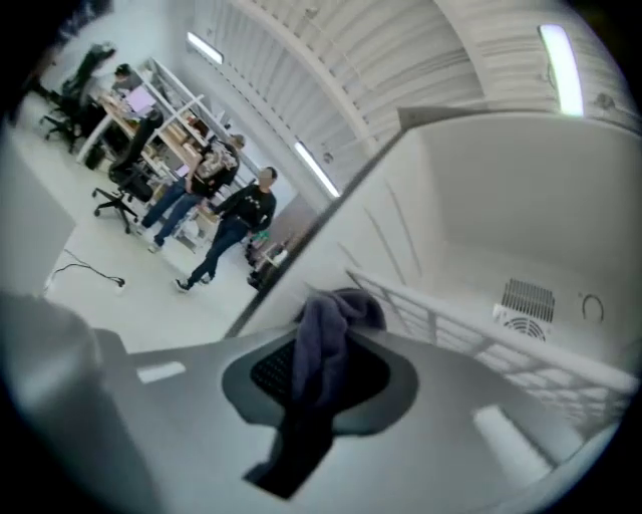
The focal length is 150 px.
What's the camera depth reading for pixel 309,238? 4.3 inches or so.
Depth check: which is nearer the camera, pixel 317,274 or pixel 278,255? The nearer one is pixel 317,274.
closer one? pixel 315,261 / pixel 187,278 Pixel 315,261 sits closer.
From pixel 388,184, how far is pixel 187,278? approx 88.6 inches
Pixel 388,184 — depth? The camera is 4.9 inches from pixel 388,184.
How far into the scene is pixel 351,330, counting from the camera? 3.5 inches or so.
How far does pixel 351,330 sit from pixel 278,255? 134.0 inches or so.
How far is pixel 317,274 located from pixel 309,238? Roughly 1.1 inches.
